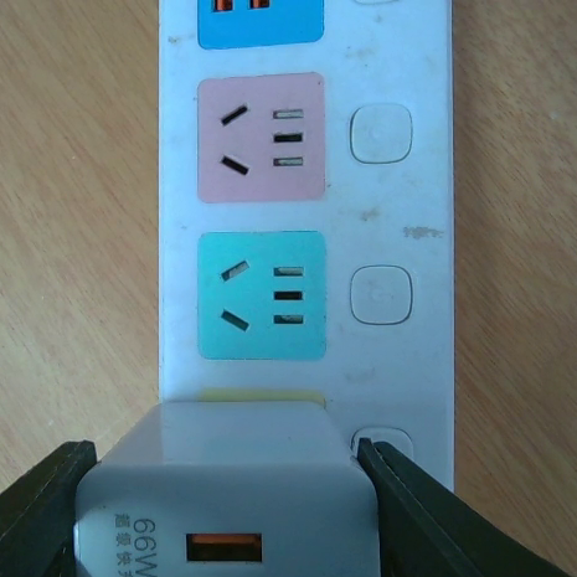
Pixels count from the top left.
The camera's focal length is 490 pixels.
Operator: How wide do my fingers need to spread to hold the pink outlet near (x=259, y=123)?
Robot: 33 millimetres
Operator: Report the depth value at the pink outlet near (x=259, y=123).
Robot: 128 millimetres
